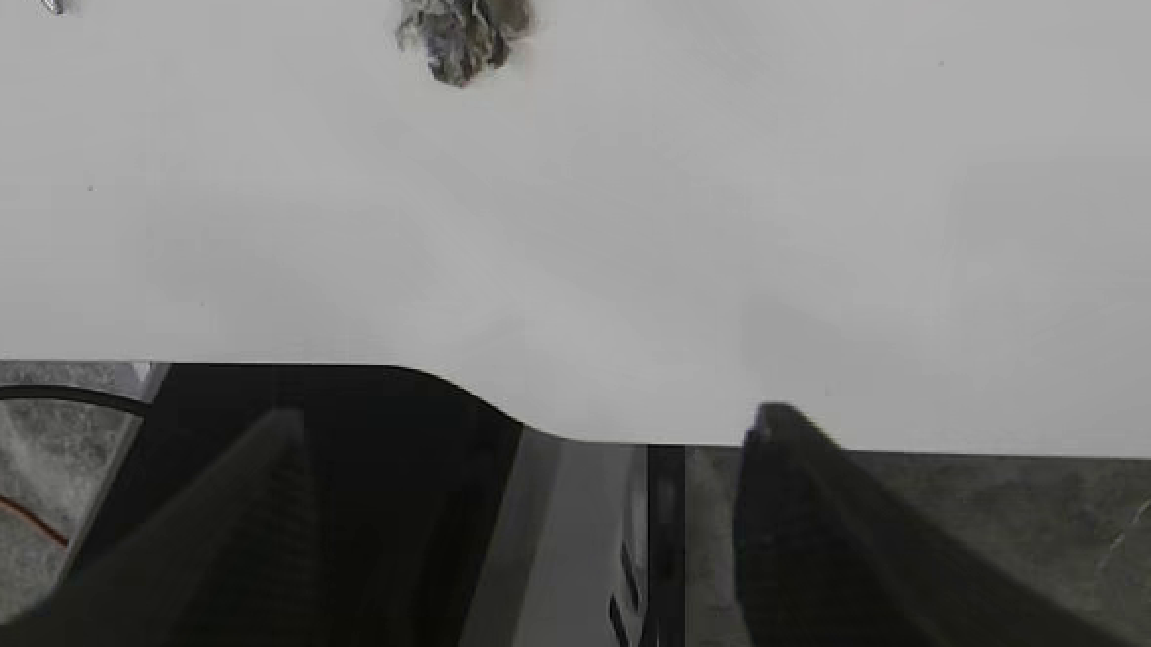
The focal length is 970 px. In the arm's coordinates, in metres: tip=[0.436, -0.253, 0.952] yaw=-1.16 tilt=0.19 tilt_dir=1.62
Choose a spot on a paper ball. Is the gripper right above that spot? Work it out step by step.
Paper ball: at (460, 4)
Where the gripper would land: (611, 123)
Gap right in the image ~ -0.039 m
Gap up in the image ~ 0.034 m
Image right, in the arm's axes = (cos(yaw), sin(yaw)) = (cos(-1.16), sin(-1.16)) = (0.399, -0.917)
Image up, in the arm's axes = (-sin(yaw), cos(yaw)) = (0.917, 0.399)
Move = gap right * image right + gap up * image up = -0.039 * (0.399, -0.917) + 0.034 * (0.917, 0.399) = (0.016, 0.049) m
Target = tip + move = (0.436, -0.253) + (0.016, 0.049) = (0.452, -0.204) m
Distance to move = sqrt(0.016**2 + 0.049**2) = 0.052 m
Lined up (within 0.02 m)? 0.052 >= 0.02, so no
